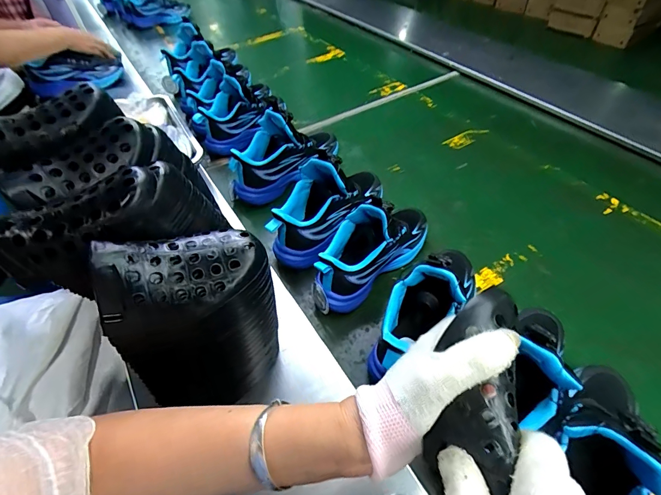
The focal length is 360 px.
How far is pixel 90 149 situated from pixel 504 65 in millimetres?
1122

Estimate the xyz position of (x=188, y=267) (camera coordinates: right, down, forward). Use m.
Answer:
(-0.127, 0.018, 0.321)

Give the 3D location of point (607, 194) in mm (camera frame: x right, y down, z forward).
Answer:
(523, -100, 677)

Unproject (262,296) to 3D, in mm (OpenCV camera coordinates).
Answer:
(-68, 49, 359)

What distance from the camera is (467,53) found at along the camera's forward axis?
1.14 meters

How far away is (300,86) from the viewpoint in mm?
1137

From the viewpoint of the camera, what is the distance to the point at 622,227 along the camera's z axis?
634 millimetres

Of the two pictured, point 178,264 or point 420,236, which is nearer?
point 178,264

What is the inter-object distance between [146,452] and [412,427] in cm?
18.0

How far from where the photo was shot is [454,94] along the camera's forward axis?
971mm

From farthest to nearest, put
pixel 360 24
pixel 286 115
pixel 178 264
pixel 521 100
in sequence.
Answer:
pixel 360 24 → pixel 521 100 → pixel 286 115 → pixel 178 264

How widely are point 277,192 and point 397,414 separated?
57.2 centimetres

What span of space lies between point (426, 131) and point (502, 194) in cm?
26.5

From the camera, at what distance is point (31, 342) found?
551 mm

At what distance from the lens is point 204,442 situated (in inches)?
9.67

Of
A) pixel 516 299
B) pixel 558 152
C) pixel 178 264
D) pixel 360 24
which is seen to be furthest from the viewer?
pixel 360 24

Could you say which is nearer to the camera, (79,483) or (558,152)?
(79,483)

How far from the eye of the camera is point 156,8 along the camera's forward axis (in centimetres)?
140.6

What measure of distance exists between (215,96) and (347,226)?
55.4cm

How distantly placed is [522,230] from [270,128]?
0.50 m

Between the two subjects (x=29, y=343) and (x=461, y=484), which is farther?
(x=29, y=343)

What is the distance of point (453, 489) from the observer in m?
0.19

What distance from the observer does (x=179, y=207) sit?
0.36 m
